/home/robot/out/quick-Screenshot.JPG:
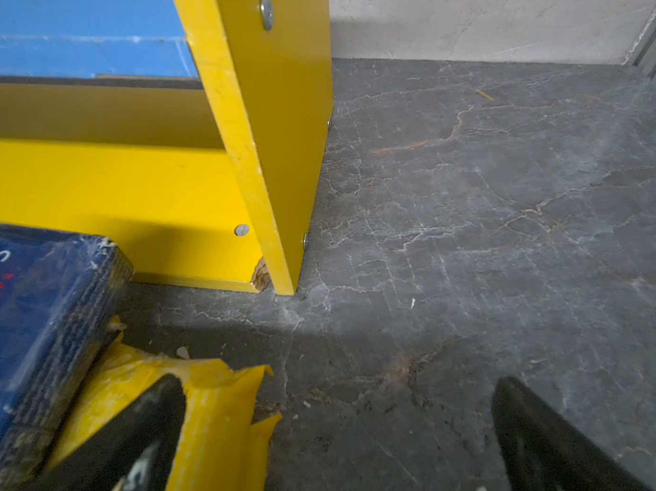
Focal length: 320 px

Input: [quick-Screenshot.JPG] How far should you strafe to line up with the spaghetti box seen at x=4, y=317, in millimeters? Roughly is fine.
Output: Left: 127 millimetres.
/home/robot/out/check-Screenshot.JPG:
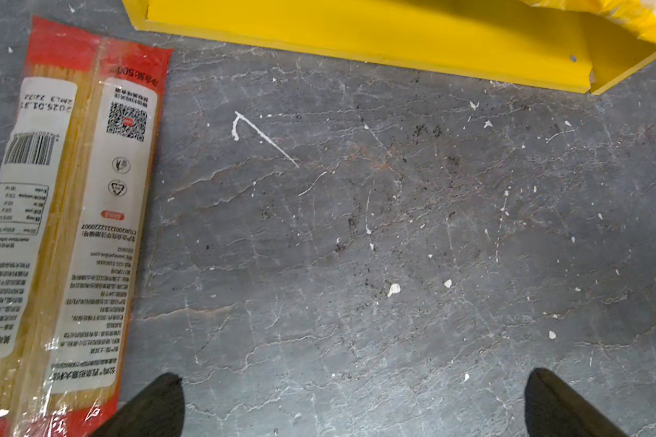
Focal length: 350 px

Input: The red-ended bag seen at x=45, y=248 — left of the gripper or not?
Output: Yes.
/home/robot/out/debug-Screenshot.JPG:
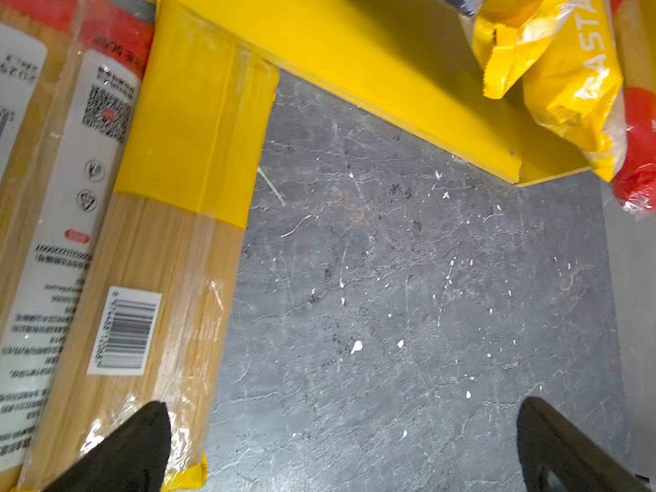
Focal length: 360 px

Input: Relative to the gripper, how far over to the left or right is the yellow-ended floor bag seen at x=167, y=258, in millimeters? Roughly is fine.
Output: Left: 97 millimetres.
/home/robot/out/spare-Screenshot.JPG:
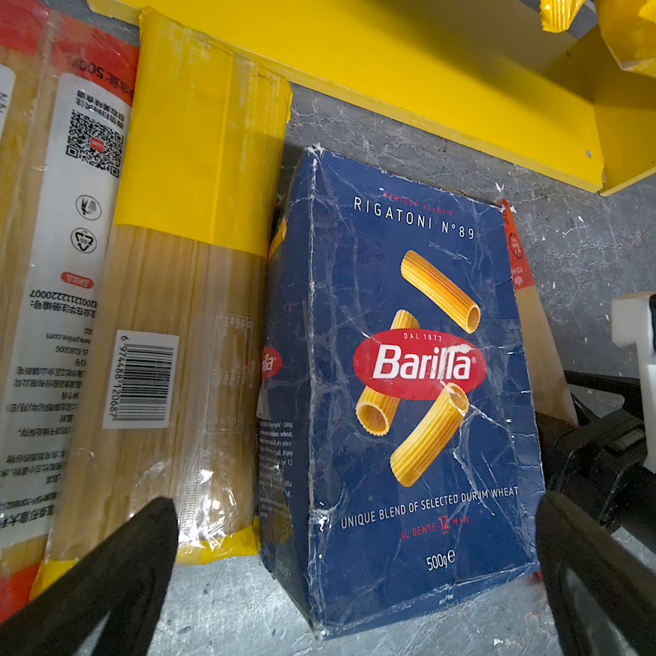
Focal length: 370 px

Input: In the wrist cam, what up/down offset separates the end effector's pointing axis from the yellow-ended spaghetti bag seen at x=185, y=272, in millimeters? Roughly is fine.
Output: Up: 25 millimetres.
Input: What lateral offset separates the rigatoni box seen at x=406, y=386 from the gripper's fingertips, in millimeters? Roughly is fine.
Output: Right: 27 millimetres.
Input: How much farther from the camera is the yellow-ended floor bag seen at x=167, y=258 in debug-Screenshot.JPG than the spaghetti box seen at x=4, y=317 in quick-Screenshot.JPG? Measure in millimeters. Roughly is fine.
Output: 77 millimetres.
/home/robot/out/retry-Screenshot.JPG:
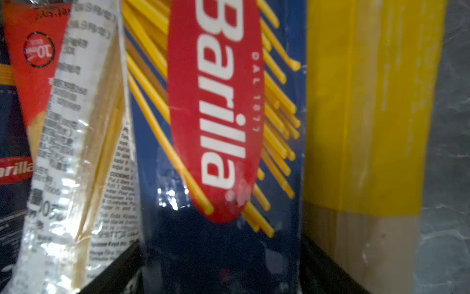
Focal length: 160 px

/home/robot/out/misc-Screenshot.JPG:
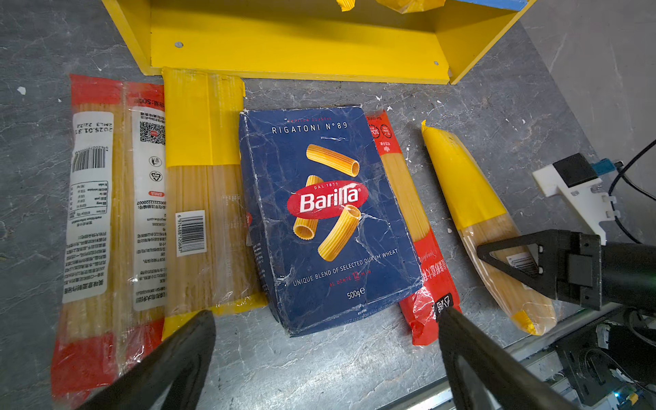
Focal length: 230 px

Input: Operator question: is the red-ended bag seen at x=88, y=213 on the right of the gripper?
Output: No.
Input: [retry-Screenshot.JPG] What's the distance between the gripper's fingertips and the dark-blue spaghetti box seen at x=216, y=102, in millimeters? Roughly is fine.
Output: ~73 millimetres.
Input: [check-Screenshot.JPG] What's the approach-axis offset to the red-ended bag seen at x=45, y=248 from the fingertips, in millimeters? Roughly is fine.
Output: ~118 millimetres.
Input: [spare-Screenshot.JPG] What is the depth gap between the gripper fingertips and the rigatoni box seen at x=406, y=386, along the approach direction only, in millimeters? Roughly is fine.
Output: ~91 millimetres.
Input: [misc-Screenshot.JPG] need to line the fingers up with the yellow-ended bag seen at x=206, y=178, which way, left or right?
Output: Left.
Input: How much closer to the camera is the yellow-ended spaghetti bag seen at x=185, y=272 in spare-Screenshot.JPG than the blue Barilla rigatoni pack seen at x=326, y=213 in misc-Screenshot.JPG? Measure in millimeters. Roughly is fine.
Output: 50 millimetres.
